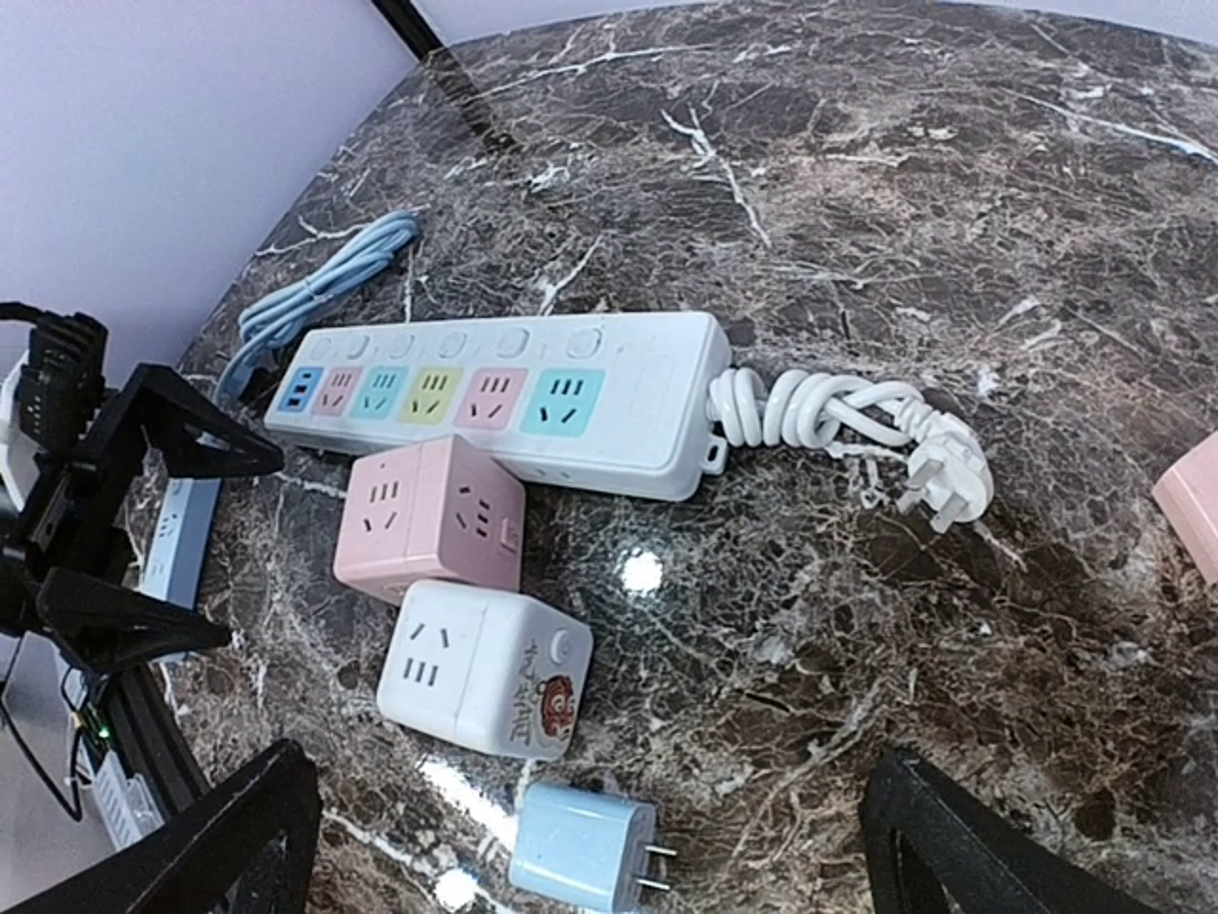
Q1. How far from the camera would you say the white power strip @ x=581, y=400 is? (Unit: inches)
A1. around 11.0 inches

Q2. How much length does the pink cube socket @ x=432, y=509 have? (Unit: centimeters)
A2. around 8.3 centimeters

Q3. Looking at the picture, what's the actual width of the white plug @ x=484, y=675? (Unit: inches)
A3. around 2.9 inches

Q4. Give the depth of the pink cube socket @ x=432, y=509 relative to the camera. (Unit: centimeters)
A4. around 24.9 centimeters

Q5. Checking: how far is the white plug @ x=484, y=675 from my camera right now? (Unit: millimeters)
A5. around 207 millimeters

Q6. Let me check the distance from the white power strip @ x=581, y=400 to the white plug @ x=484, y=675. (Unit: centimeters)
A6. around 12.5 centimeters

